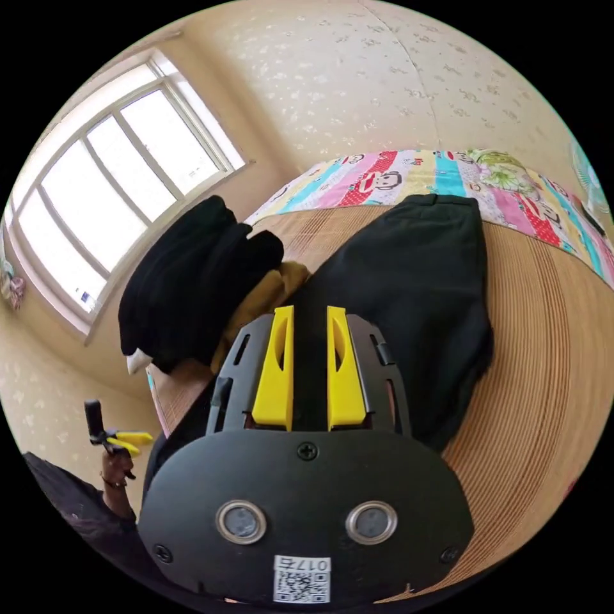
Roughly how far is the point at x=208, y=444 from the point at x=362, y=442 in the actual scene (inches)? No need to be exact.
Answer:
Approximately 2 inches
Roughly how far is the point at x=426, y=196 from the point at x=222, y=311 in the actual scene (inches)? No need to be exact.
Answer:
Approximately 24 inches
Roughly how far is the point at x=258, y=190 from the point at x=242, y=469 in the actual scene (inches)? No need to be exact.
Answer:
Approximately 64 inches
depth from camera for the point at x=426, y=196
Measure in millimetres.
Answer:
Approximately 400 millimetres
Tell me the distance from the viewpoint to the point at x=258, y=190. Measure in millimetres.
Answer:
Approximately 1220 millimetres
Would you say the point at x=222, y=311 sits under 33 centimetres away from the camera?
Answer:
Yep
